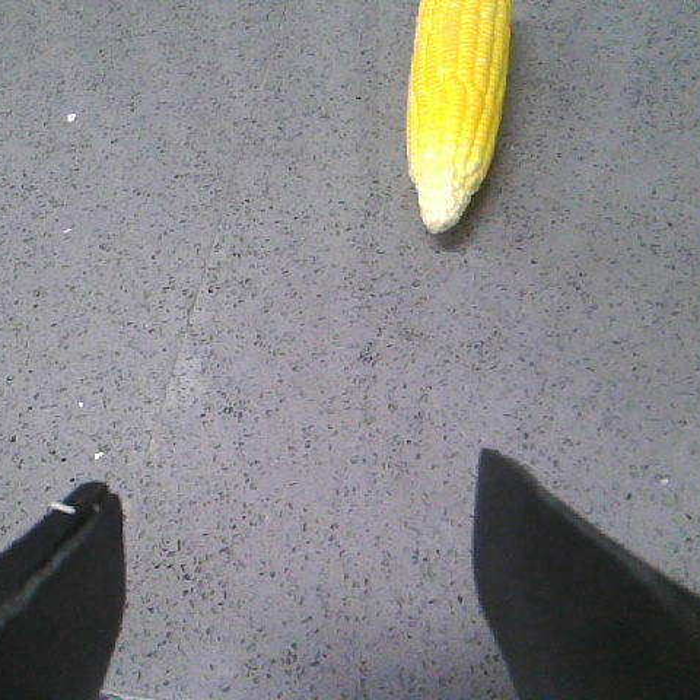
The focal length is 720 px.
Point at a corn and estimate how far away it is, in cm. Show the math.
Pixel: (463, 35)
Opposite edges: (407, 108), (498, 120)
Apparent span = √((498 − 407)² + (120 − 108)²) = 92 px
Real span ≈ 4.4 cm
Depth = focal length × real span ÷ apparent span = 720 × 4.4 ÷ 92 = 34.4 cm
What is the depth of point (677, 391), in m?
0.291
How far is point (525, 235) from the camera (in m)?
0.346
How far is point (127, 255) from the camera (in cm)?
36.0
